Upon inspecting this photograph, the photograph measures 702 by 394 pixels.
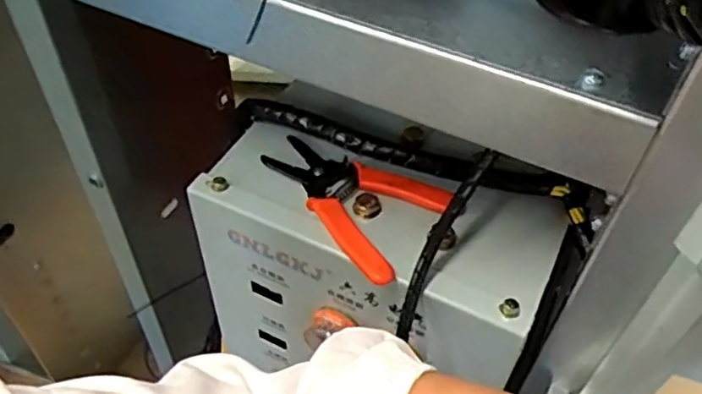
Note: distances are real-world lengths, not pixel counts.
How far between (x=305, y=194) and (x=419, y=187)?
8.7cm

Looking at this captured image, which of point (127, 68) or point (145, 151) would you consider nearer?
point (127, 68)

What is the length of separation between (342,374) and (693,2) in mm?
200

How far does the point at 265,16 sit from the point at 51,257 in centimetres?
130.0

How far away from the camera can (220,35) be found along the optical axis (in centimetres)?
38.5

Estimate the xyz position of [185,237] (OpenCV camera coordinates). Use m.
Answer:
(-0.201, 0.049, 0.777)

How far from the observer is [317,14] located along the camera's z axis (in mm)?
346

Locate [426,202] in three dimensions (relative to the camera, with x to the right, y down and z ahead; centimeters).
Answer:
(5.7, 0.4, 47.8)

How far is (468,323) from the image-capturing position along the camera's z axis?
0.431m

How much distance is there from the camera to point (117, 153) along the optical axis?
67.2 cm

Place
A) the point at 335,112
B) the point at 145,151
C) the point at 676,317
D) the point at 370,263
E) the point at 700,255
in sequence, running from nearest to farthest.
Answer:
the point at 700,255 → the point at 676,317 → the point at 370,263 → the point at 335,112 → the point at 145,151

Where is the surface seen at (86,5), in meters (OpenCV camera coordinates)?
(-0.179, -0.130, 0.432)

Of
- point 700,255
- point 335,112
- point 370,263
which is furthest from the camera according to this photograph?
point 335,112

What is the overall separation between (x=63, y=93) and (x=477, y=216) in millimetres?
358

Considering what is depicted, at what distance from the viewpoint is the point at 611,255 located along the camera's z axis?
0.382m

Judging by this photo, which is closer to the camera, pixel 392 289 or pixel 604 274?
pixel 604 274

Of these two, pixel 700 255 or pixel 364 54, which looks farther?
pixel 364 54

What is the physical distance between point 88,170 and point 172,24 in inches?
9.60

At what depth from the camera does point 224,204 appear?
470mm

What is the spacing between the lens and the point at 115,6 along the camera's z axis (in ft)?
1.346

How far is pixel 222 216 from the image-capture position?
1.567 feet

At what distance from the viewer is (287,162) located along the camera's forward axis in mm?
491

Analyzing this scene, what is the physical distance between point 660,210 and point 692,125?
6.2 centimetres
